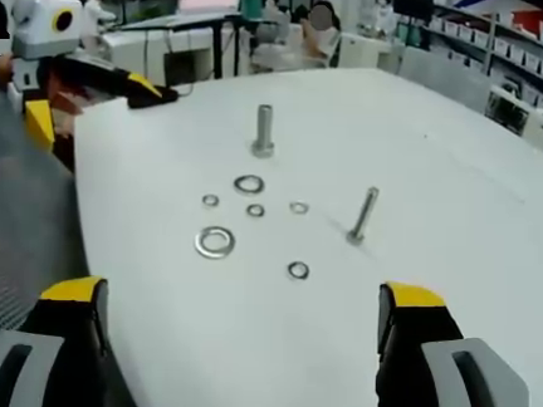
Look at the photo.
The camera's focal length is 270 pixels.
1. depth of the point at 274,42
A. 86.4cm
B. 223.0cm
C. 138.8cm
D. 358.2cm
B. 223.0cm
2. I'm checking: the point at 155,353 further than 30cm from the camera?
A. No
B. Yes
A. No
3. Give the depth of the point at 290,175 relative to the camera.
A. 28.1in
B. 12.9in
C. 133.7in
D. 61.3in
B. 12.9in
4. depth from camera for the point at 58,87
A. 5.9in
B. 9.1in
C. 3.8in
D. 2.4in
B. 9.1in
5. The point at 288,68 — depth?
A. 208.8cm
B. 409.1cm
A. 208.8cm
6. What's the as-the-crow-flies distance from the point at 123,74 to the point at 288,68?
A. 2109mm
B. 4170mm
A. 2109mm
